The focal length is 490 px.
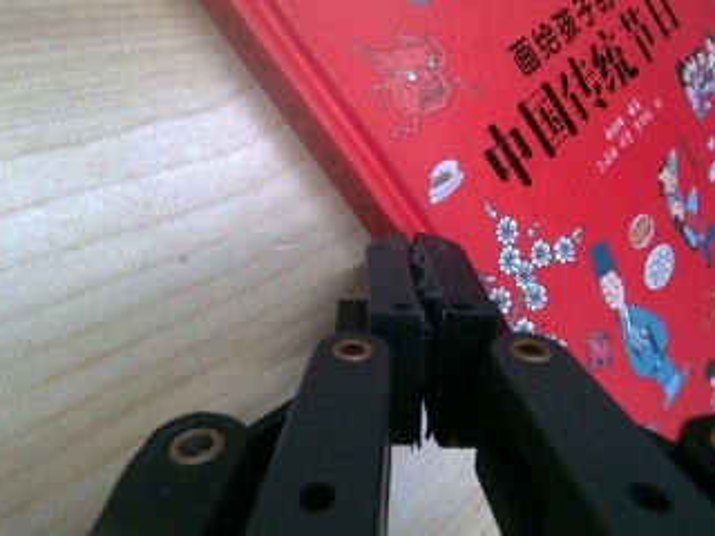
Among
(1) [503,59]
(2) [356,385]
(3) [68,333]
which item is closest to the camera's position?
(2) [356,385]

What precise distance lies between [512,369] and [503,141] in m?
0.063

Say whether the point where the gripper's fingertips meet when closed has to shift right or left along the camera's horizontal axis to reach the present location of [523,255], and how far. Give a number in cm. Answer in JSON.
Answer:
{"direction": "right", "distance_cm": 2.6}

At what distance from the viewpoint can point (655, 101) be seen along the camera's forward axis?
149mm

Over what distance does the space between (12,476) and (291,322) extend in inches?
2.09

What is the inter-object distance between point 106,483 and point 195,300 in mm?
35

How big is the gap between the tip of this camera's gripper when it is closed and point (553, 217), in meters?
0.040

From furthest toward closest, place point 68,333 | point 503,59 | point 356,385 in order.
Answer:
point 503,59 → point 68,333 → point 356,385

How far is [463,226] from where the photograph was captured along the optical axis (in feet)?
0.332

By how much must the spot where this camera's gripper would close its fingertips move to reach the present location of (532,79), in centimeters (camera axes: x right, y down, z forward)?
(3.2, -5.3, 0.7)

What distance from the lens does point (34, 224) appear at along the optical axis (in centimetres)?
8.4

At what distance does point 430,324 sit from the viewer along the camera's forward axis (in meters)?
0.076

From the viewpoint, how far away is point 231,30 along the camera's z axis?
99 mm

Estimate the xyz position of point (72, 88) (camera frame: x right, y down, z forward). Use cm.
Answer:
(-5.3, -3.4, 9.0)

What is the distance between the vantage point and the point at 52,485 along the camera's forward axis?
0.080 m

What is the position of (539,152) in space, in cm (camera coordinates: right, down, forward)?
(4.4, -2.8, 11.6)

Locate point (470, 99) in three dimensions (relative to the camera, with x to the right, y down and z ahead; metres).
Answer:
(0.025, -0.037, 0.107)

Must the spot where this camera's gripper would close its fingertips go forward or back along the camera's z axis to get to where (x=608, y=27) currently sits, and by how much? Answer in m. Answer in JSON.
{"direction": "forward", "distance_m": 0.030}

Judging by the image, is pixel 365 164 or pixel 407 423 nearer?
pixel 407 423

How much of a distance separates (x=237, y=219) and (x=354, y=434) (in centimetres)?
5.9

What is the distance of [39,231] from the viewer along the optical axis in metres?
0.084

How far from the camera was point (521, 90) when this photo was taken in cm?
11.6

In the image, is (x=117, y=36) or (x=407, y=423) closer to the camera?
(x=407, y=423)

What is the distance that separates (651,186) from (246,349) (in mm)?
123

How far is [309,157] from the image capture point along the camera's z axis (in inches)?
4.28

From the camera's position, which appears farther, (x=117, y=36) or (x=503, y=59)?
(x=503, y=59)
